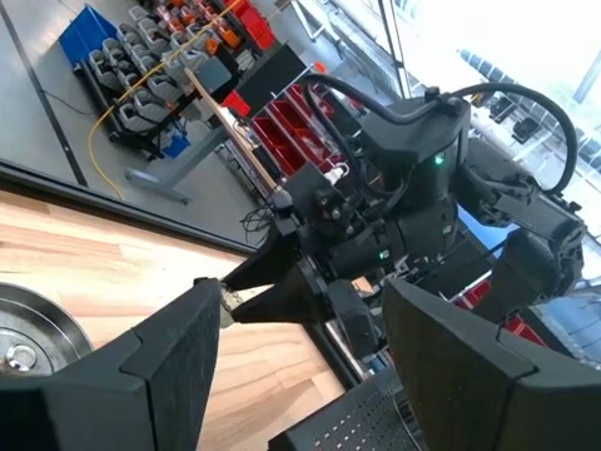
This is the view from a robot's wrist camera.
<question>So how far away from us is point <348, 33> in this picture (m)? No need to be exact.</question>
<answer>5.0 m</answer>
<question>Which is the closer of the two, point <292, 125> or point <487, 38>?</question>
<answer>Point <487, 38></answer>
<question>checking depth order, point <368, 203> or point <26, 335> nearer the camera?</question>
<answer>Point <26, 335></answer>
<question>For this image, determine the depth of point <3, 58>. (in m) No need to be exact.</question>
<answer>2.4 m</answer>
